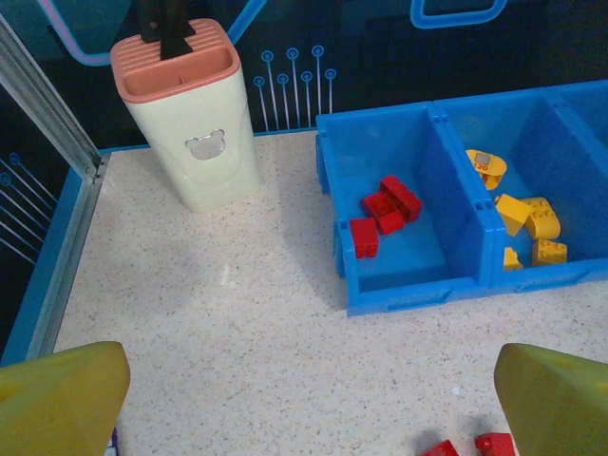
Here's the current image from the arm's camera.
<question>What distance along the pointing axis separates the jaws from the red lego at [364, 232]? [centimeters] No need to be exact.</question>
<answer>34 centimeters</answer>
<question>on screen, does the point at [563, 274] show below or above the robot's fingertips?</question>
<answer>above</answer>
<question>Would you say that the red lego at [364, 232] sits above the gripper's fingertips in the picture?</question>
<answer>yes</answer>
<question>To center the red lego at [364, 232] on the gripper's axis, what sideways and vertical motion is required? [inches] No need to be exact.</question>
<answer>3 inches right and 6 inches down</answer>
